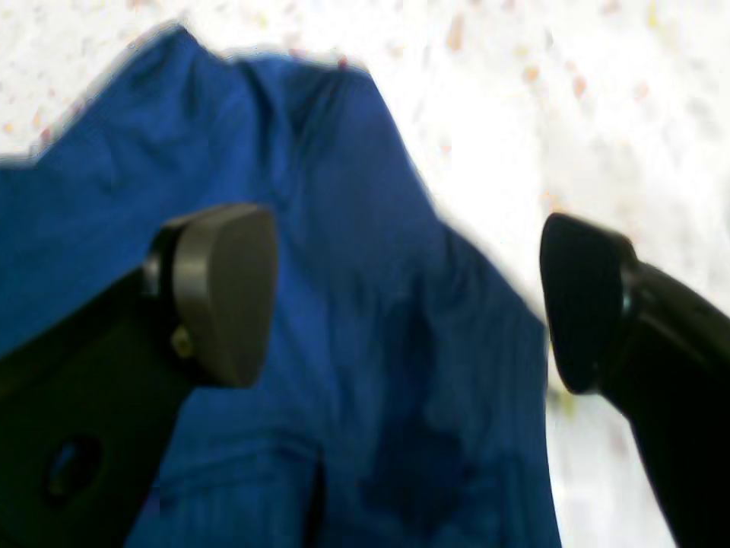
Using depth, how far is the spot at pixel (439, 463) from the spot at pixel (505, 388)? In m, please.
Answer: Looks like 0.052 meters.
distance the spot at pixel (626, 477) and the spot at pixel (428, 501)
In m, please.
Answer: ~0.094 meters
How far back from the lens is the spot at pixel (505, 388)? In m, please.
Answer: It's 0.198 meters away.
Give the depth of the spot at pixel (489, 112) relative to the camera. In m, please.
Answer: I'd say 0.210 meters.
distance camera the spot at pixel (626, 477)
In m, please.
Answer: About 0.177 meters from the camera.
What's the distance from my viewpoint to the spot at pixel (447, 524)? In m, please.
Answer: The depth is 0.205 meters.
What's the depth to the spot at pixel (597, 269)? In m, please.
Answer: About 0.072 meters.
